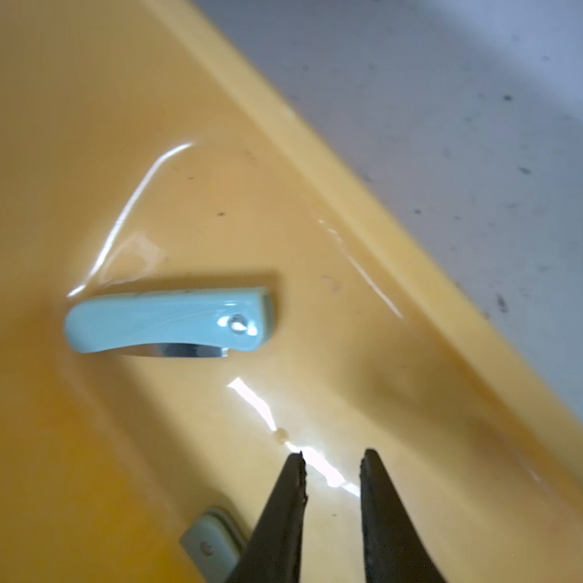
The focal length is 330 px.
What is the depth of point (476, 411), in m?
0.11
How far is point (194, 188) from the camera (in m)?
0.12
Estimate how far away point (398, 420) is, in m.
0.12
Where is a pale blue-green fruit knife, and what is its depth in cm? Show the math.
Location: (194, 322)
Endpoints: (167, 291), (170, 356)
Span in pixels = sqrt((170 - 167)^2 + (356 - 291)^2) = 65 px
True span ≈ 2.6 cm
Distance = focal length * true span / span in pixels = 330 * 2.6 / 65 = 13.2 cm
